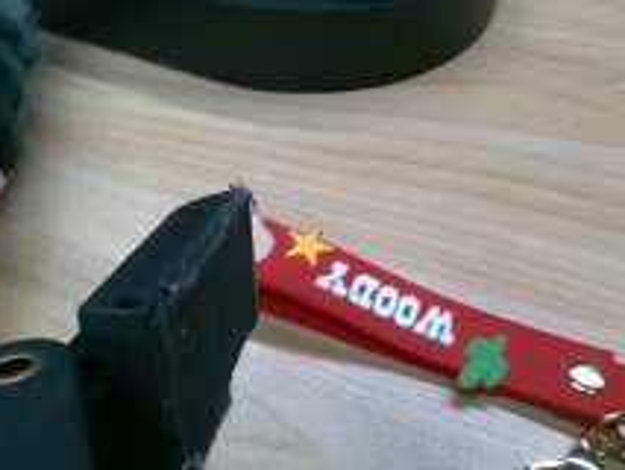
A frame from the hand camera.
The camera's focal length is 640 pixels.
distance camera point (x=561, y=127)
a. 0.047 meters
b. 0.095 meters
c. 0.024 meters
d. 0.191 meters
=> d
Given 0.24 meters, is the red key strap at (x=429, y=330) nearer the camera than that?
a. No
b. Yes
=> b
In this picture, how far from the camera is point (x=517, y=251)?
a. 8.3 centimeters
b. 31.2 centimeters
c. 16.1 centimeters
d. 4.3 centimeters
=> c
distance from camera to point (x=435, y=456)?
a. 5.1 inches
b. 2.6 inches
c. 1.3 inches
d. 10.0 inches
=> a
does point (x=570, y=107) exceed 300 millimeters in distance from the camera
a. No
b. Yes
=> a
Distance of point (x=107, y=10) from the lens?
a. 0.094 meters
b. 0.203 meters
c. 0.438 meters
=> b
